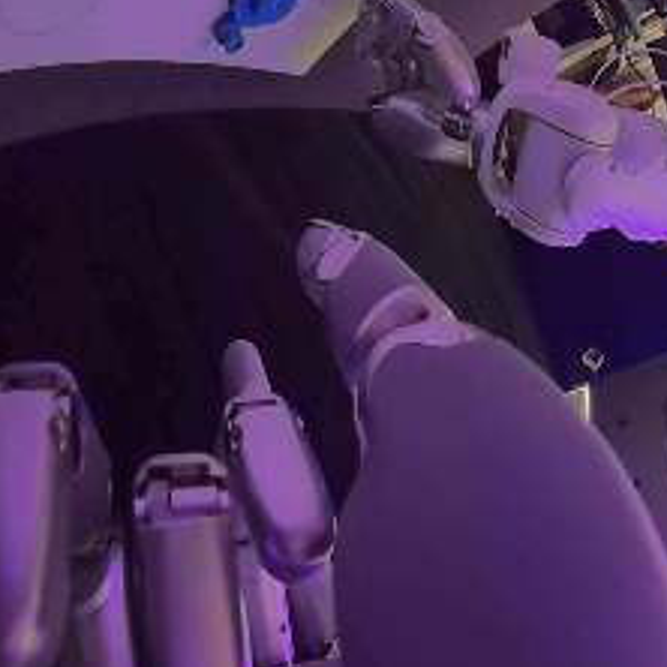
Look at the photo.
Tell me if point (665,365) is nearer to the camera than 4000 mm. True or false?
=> true
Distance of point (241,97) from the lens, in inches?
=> Point (241,97) sits about 15.8 in away.
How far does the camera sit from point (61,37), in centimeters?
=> Close to 19.5 cm.
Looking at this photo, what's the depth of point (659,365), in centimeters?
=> The camera is 253.7 cm from point (659,365).
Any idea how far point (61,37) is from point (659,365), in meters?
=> I'd say 3.593 m.
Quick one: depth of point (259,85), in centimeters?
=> That's 40.8 cm.
